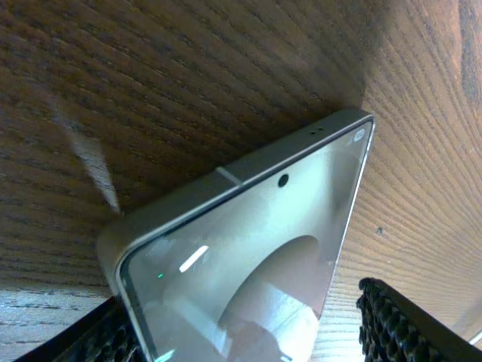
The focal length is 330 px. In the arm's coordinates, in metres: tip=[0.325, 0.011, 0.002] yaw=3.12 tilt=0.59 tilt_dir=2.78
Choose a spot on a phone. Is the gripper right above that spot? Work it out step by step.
Phone: at (251, 230)
Spot straight below the gripper: (250, 283)
Gap right in the picture ≈ 0.001 m
Gap up in the picture ≈ 0.022 m
Picture right, in the arm's axes = (cos(yaw), sin(yaw)) = (cos(3.12), sin(3.12)) = (-1.000, 0.022)
Picture up, in the arm's axes = (-sin(yaw), cos(yaw)) = (-0.022, -1.000)
Move = gap right × picture right + gap up × picture up = 0.001 × (-1.000, 0.022) + 0.022 × (-0.022, -1.000) = (-0.001, -0.022) m
Goal = tip + move = (0.325, 0.011) + (-0.001, -0.022) = (0.324, -0.011) m
Distance to move = √((-0.001)² + (-0.022)²) = 0.022 m
Lined up (within 0.02 m)? 0.022 ≥ 0.02, so no
